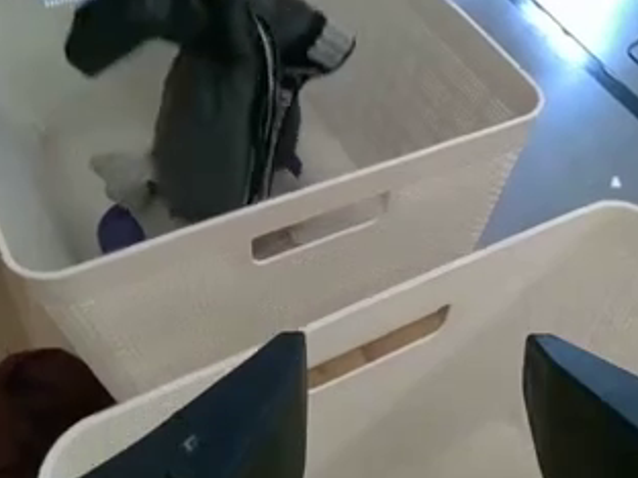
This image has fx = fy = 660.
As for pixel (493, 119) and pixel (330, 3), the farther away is pixel (330, 3).
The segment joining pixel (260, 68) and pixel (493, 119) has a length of 5.8 in.
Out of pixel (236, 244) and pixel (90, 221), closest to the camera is pixel (236, 244).
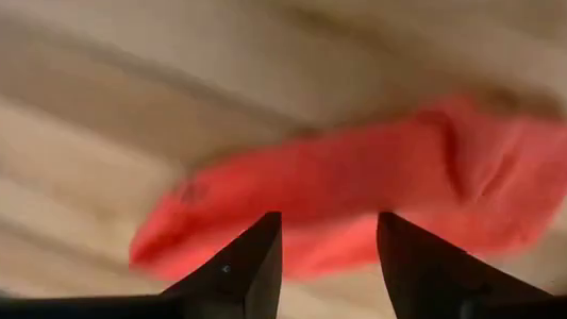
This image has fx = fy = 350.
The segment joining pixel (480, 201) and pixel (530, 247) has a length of 1.6 in.
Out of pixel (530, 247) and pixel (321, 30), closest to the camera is pixel (321, 30).
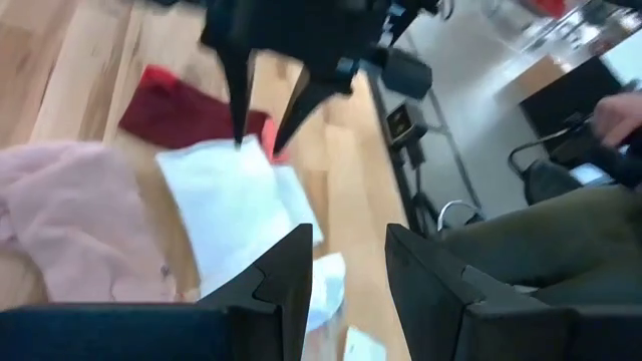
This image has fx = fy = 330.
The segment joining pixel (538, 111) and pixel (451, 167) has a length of 63.6 in.
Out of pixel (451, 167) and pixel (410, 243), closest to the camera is pixel (410, 243).
